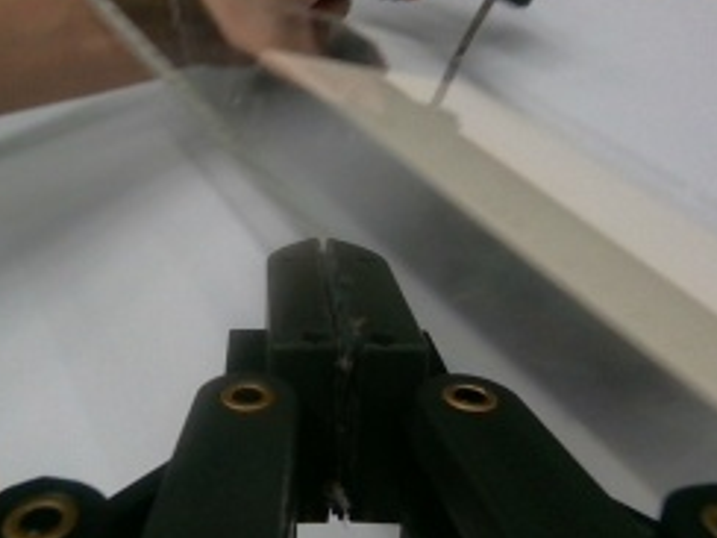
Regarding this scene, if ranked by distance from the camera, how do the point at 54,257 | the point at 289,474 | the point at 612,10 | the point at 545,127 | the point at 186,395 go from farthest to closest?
1. the point at 612,10
2. the point at 545,127
3. the point at 54,257
4. the point at 186,395
5. the point at 289,474

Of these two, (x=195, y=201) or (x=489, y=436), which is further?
(x=195, y=201)

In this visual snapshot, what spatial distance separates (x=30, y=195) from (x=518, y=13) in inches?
12.76

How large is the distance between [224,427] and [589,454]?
19.3cm

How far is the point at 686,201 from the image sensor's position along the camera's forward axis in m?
0.314

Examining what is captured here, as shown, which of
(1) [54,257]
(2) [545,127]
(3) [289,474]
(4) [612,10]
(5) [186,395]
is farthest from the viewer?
(4) [612,10]

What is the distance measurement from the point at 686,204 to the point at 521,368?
12.5 cm

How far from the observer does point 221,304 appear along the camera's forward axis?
0.266m

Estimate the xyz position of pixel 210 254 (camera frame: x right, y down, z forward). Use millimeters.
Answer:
(-68, -7, 285)

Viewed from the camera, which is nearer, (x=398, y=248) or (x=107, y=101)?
(x=398, y=248)

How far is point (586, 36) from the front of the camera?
41.4 cm

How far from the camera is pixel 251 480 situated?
0.060 metres

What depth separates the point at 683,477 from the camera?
0.746ft

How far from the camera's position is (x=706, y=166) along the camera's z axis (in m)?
0.332

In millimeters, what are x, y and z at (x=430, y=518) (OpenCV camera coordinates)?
(8, 29, 77)

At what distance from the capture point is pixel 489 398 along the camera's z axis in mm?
77

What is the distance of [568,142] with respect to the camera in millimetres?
343

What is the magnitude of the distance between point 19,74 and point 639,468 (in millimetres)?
272

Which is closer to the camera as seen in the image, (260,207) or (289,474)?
(289,474)

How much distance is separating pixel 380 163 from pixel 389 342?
255mm

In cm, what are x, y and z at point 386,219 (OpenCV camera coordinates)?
(1.2, -2.3, 30.2)

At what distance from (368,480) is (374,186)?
0.797 ft

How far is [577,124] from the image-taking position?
13.89 inches
